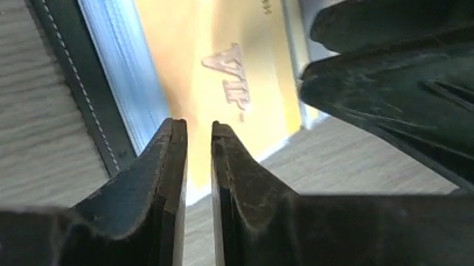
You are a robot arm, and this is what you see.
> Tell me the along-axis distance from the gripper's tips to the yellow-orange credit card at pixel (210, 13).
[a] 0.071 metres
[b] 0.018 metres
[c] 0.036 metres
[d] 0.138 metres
c
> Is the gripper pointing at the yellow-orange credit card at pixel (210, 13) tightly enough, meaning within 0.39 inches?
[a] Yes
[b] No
b
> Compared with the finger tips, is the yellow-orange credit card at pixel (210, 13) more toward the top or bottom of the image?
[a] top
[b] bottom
a
